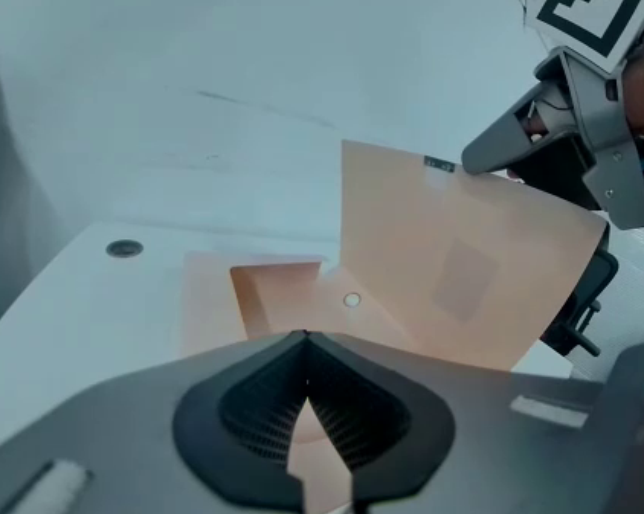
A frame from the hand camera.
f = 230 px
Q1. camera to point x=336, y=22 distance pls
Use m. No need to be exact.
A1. 0.38 meters.

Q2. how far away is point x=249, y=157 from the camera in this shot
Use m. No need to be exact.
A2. 0.47 meters.

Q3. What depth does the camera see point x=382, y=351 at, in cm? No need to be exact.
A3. 9 centimeters.

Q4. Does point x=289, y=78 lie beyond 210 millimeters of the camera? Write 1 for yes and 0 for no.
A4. 1

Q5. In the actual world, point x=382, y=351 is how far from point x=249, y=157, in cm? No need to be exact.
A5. 49 centimeters.

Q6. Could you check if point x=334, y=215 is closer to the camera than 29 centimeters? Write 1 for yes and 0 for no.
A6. 0

